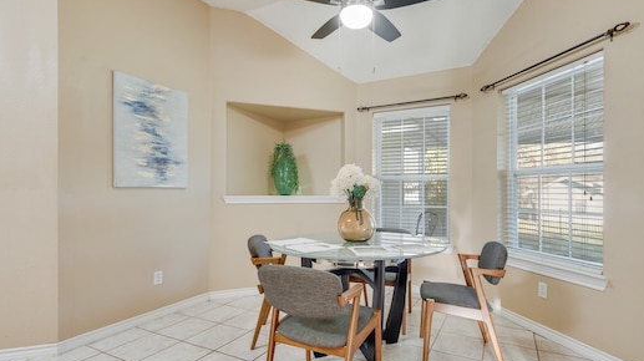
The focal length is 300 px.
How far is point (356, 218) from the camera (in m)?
2.211
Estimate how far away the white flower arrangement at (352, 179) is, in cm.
221.3
